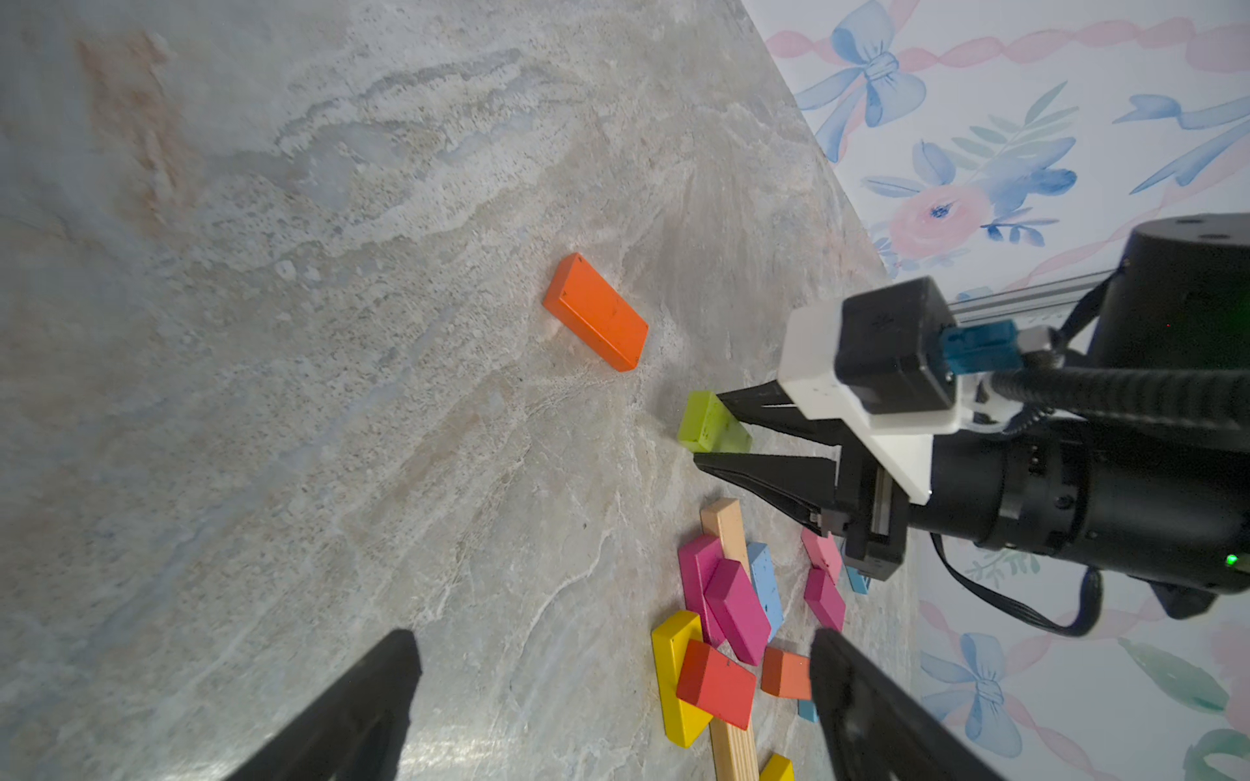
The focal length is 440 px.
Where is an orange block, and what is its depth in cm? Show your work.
Position in the image: (583, 302)
Edge pixels: (555, 274), (641, 351)
Size in the image = sqrt((641 - 555)^2 + (351 - 274)^2) = 115 px
Real size ≈ 6.2 cm
Depth = focal length * real size / size in the image = 440 * 6.2 / 115 = 23.7 cm
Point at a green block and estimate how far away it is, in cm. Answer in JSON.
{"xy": [713, 432], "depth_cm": 24.9}
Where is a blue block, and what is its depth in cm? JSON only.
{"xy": [757, 551], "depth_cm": 32.8}
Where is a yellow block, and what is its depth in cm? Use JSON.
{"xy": [687, 720], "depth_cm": 24.8}
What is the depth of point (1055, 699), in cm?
59.7
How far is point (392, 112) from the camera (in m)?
0.179
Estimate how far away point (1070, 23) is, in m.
0.422
